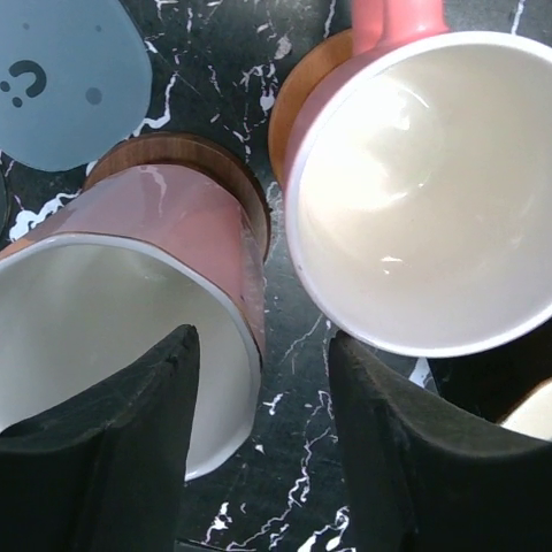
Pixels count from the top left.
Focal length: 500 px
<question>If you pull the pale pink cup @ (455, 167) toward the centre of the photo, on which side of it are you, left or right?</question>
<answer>left</answer>
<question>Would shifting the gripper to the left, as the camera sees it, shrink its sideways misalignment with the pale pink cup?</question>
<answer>no</answer>
